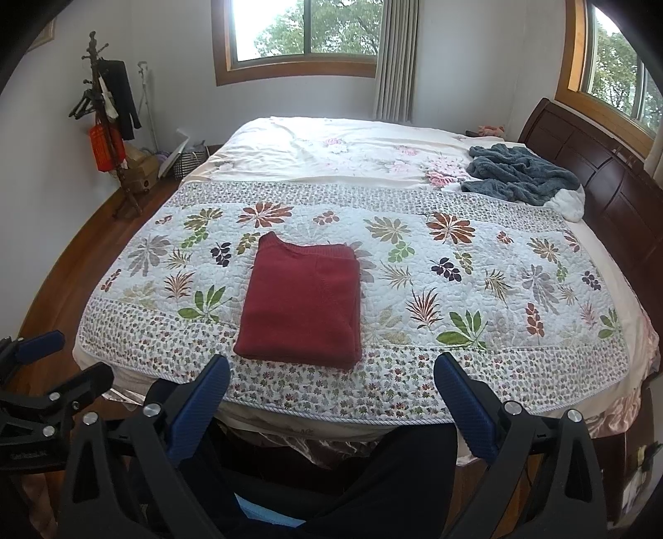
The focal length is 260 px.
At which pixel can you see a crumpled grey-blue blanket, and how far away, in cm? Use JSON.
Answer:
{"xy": [522, 174], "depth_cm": 88.2}

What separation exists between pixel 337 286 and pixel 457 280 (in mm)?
308

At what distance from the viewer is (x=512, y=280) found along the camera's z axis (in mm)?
575

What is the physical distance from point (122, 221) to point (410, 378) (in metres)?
2.331

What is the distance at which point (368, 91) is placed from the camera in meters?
1.643

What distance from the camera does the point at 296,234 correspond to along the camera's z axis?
27.35 inches

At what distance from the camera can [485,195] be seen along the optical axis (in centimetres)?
83.6

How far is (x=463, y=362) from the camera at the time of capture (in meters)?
0.448

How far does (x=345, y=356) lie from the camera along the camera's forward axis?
447 mm

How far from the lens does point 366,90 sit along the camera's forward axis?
163.7 centimetres

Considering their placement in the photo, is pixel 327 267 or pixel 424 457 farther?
pixel 327 267

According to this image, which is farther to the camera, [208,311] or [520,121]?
[520,121]

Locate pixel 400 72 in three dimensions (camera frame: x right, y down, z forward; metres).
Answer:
(0.521, -1.587, 1.381)

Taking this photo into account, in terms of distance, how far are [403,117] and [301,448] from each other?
2.181m

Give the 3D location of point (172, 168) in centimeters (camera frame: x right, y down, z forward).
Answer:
(-151.4, -108.0, 188.7)

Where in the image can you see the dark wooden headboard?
(597, 174)

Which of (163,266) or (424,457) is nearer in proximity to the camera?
(424,457)

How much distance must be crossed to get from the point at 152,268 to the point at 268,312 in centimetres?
40.6

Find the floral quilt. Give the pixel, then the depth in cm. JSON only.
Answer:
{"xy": [477, 290], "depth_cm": 56.0}

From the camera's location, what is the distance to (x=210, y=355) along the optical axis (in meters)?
0.445

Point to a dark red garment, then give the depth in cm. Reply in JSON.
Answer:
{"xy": [303, 303], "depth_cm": 49.4}
